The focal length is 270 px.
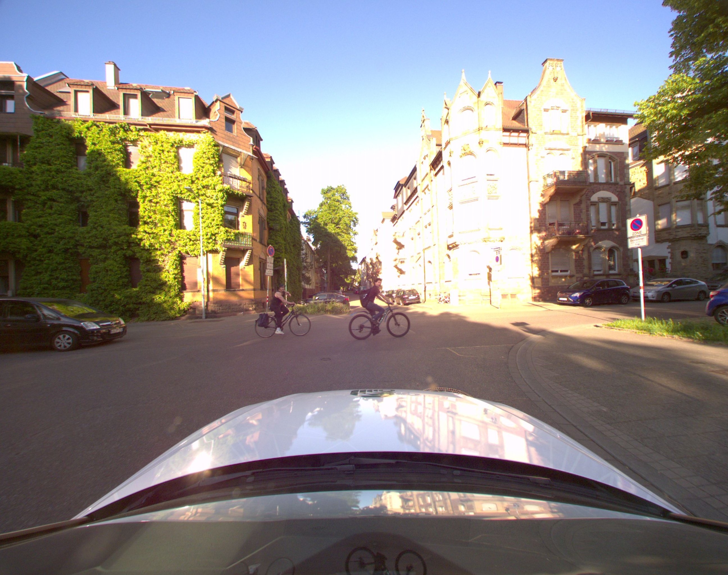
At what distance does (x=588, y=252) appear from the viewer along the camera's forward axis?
20.1m

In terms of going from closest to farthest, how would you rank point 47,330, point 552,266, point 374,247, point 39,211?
1. point 47,330
2. point 39,211
3. point 552,266
4. point 374,247

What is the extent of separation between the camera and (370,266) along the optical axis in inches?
3097

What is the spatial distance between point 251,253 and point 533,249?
1984cm

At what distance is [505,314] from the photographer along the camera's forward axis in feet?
43.0

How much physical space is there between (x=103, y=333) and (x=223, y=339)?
3490 millimetres

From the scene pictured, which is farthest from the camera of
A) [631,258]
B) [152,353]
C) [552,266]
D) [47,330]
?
[631,258]

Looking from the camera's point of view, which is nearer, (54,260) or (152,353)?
(152,353)

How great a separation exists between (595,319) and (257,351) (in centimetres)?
1203

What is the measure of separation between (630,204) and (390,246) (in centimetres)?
3502

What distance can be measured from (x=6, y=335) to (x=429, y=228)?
25934 millimetres

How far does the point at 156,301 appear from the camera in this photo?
52.0 ft

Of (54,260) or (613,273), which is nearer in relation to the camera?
(54,260)

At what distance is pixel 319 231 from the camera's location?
124ft

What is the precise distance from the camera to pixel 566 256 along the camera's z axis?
20145mm

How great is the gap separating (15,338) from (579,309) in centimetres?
2203

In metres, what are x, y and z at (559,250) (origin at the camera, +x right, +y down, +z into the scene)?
(14.01, -2.59, 20.05)

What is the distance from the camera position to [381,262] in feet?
188

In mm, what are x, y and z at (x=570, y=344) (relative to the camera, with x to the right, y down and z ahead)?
(4744, 1360, 6401)

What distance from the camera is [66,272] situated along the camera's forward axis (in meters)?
15.1

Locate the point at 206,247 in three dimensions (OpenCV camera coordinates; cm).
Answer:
(-973, -226, 1630)

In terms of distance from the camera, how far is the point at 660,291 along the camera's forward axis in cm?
1679

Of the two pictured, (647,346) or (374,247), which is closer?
(647,346)
